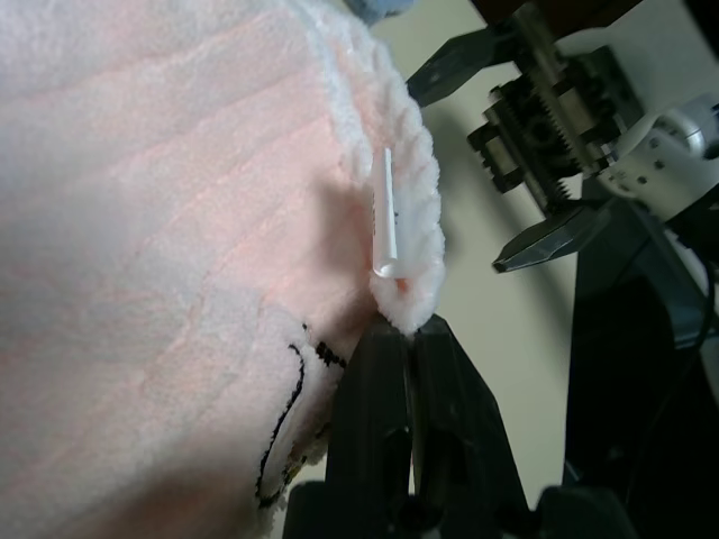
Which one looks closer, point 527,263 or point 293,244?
point 293,244

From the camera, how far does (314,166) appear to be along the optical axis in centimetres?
11.0

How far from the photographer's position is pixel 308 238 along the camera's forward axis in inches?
4.21

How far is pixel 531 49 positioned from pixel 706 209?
5.34 inches

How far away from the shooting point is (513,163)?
209mm

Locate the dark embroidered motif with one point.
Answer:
[288,426]

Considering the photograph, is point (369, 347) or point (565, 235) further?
point (565, 235)

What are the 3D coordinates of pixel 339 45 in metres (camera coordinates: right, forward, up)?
(-0.005, 0.116, 0.060)

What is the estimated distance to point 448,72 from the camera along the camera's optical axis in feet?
0.537

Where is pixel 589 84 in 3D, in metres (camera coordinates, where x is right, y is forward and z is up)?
(0.093, 0.177, 0.077)

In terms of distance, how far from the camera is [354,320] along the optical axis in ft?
0.359

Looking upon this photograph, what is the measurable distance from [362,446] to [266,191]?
0.062 m

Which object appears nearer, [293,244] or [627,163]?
[293,244]

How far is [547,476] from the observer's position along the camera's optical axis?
9.25 inches

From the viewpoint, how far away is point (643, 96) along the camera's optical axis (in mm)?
188

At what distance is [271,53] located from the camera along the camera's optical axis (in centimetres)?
10.6

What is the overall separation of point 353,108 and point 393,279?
48 millimetres

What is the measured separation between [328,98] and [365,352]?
66 mm
